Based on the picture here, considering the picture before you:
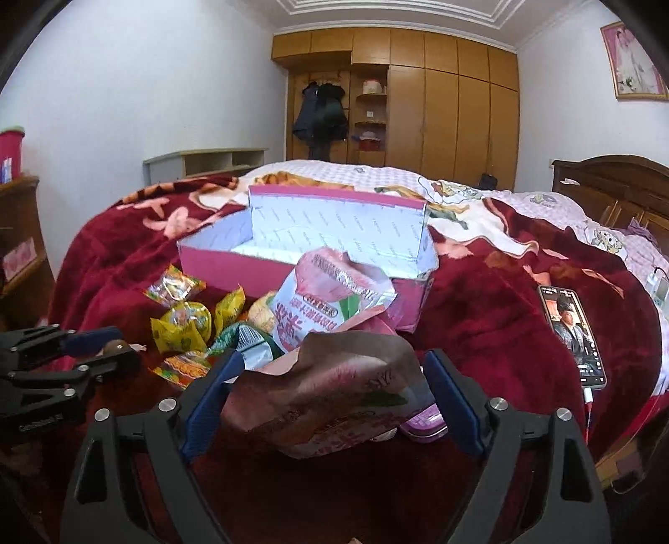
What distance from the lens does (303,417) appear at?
85mm

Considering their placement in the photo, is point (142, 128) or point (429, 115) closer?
point (142, 128)

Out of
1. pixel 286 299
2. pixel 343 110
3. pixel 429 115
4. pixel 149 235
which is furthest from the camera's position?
pixel 343 110

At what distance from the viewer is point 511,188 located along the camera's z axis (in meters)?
2.392

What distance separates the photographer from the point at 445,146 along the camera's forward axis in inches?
94.99

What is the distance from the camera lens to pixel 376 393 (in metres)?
0.085

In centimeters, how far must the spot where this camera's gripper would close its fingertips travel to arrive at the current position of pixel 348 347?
4.8

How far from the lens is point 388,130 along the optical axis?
2495 millimetres

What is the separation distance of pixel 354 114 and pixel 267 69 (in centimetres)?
131.0

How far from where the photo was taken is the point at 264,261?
0.735 feet

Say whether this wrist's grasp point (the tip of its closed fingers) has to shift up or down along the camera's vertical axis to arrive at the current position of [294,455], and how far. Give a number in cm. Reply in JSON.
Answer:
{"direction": "down", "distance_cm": 4.4}

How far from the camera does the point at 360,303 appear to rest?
13.2 cm

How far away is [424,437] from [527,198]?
157.4 cm

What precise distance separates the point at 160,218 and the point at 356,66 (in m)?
3.135

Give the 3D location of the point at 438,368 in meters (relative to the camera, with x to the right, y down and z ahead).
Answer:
(0.040, 0.034, 0.091)

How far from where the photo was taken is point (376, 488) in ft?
0.343

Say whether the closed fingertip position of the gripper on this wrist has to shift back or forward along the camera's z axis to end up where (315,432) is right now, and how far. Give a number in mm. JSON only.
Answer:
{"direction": "back", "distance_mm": 38}

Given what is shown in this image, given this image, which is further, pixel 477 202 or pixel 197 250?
pixel 477 202

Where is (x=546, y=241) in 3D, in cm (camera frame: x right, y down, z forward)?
(55.9, -10.6, 50.5)

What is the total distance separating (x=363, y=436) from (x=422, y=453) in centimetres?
5.4

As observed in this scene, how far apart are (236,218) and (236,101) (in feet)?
8.207

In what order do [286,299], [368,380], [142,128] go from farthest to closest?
[142,128], [286,299], [368,380]

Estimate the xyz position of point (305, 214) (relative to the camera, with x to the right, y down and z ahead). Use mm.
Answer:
(-45, -100, 374)

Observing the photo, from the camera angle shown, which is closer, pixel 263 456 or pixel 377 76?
pixel 263 456

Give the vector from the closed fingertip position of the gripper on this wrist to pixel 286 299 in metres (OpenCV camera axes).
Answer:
(-0.032, -0.025, 0.030)

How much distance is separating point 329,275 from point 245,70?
9.844 ft

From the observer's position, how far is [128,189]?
1.155 m
